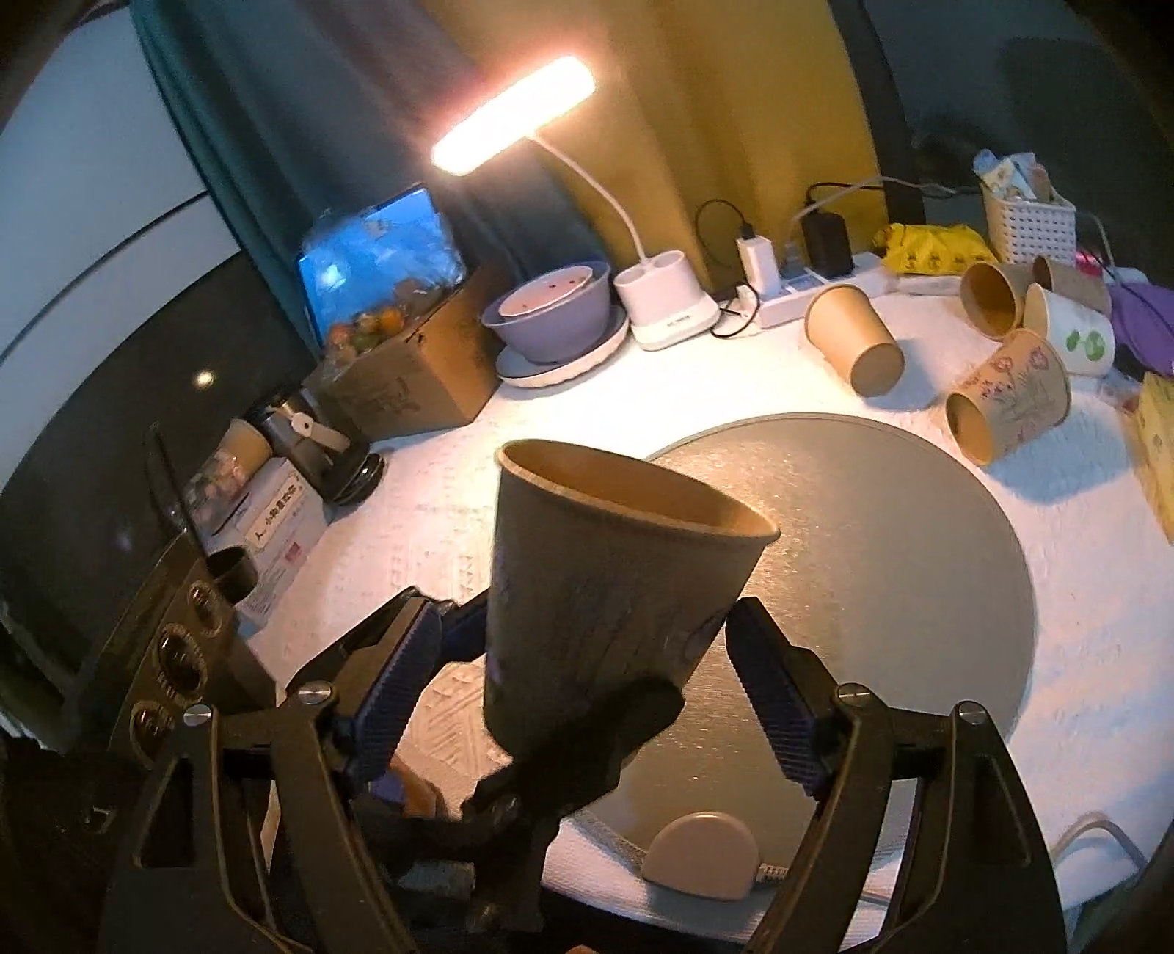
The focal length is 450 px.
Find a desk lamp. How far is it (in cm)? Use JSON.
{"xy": [662, 296], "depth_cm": 49.2}
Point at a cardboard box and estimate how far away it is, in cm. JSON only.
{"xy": [430, 379], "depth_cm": 49.5}
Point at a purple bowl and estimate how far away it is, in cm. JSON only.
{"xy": [564, 329], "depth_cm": 48.8}
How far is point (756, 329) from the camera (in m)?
0.443
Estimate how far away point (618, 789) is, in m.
0.191
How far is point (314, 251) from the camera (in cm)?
52.5
